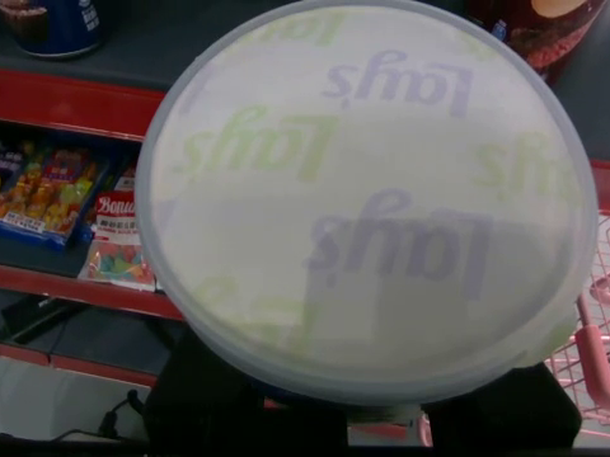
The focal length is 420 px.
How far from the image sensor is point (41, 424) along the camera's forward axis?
1.016 meters

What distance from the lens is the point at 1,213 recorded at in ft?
2.271

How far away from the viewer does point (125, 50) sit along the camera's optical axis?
0.329 metres

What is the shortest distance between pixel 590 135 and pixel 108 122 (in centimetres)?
35.5

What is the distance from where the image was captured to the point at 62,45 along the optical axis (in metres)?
0.300

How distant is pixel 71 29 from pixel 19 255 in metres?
0.523

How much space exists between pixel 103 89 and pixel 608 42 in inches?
16.64

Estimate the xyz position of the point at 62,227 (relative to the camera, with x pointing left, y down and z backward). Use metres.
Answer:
(0.400, -0.001, -0.683)

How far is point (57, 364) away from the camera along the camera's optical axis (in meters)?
1.009

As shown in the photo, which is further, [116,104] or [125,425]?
[125,425]

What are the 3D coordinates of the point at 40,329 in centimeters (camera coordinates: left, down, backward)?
(64.0, 24.5, -99.9)

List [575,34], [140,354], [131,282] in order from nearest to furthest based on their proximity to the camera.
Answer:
[575,34]
[131,282]
[140,354]

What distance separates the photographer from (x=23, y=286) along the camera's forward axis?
698 millimetres

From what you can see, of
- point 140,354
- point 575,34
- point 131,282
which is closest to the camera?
point 575,34

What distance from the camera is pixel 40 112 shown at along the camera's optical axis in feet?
1.062

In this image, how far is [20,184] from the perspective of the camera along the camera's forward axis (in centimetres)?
72.1

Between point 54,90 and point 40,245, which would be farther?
point 40,245

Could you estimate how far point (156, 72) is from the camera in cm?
31.3

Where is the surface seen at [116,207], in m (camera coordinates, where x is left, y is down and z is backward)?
(0.316, -0.035, -0.693)

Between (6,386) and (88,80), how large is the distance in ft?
3.542

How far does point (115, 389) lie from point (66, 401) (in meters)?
0.118

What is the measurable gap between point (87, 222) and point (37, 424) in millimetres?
651

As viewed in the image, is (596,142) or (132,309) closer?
(596,142)
